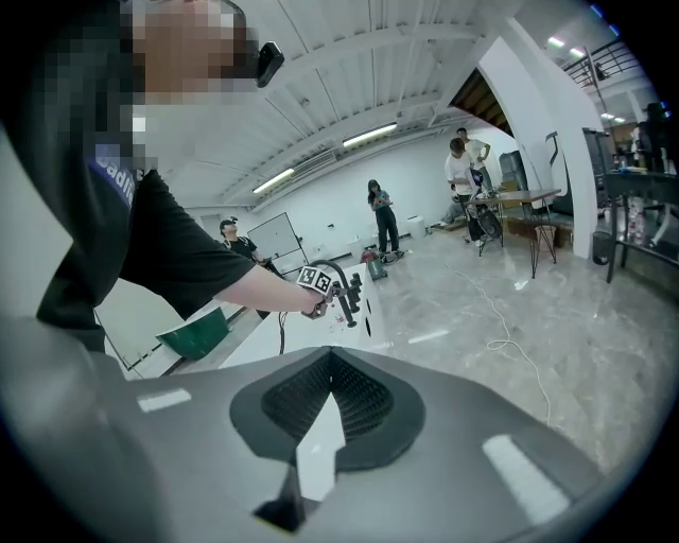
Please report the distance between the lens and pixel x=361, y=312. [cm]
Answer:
87.6 cm
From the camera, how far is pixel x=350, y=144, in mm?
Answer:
4196 mm
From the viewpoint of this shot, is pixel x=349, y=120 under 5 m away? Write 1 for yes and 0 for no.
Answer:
1
